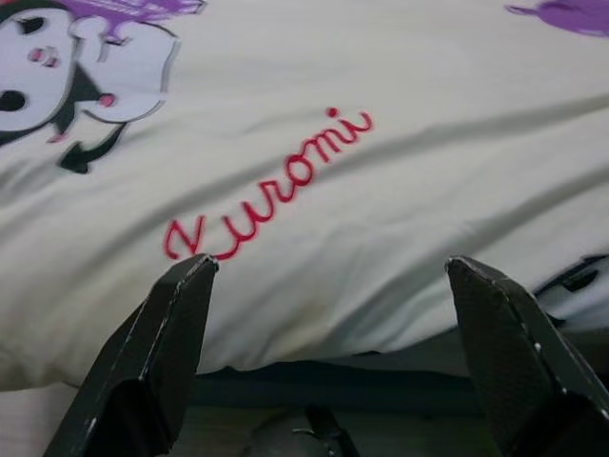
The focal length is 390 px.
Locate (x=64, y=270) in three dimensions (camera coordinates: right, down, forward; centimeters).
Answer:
(-14.5, 2.7, 22.8)

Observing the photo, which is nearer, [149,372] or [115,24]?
[149,372]

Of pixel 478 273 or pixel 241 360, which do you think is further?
pixel 241 360

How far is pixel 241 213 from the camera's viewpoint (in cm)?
24.0

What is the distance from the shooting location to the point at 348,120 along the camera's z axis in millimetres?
269

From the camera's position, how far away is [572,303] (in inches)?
9.86

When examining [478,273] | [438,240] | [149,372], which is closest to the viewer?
[149,372]

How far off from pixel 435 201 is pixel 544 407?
0.191 m

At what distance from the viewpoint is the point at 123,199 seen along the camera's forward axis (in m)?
0.246

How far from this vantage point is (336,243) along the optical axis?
0.763 ft

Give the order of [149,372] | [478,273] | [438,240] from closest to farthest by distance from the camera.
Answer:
[149,372]
[478,273]
[438,240]

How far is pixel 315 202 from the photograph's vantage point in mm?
244

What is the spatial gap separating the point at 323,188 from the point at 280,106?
2.90 inches

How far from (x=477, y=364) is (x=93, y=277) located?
0.218 metres

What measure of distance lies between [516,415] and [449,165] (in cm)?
20.8

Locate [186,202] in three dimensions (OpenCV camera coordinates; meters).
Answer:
(-0.077, -0.015, 0.245)

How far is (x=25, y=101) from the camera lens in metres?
0.267

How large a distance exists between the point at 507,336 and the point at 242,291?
6.57 inches

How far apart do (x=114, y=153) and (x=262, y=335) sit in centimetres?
15.3

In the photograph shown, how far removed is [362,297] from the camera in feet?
0.764

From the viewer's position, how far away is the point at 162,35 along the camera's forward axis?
11.53 inches

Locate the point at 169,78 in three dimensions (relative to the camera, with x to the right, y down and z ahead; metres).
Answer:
(-0.100, -0.107, 0.279)
